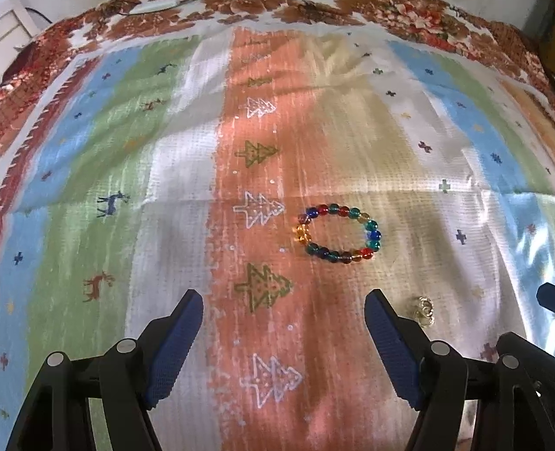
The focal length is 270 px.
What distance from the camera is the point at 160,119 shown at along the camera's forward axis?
11.27 inches

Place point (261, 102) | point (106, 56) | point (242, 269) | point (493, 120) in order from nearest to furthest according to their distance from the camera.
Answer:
point (242, 269), point (261, 102), point (493, 120), point (106, 56)

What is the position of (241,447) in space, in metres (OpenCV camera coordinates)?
(-0.025, 0.149, 0.134)

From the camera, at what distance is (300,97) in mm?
311

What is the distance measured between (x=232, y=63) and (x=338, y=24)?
0.993 feet

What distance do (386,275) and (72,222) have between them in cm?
29.6

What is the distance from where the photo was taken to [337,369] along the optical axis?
0.545 feet

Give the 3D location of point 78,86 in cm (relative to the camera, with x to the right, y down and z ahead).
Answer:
(-36.8, -25.6, 34.4)

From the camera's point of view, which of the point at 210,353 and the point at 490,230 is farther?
the point at 490,230

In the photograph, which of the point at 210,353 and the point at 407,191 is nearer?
the point at 210,353

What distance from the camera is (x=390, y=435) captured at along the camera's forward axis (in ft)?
0.451

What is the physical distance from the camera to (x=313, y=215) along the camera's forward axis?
227 millimetres

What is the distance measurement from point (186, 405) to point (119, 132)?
299 mm

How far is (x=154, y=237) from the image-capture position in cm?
21.0

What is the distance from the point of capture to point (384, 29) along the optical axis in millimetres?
470

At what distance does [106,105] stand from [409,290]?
0.437 meters

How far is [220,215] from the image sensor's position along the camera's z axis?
0.735 ft
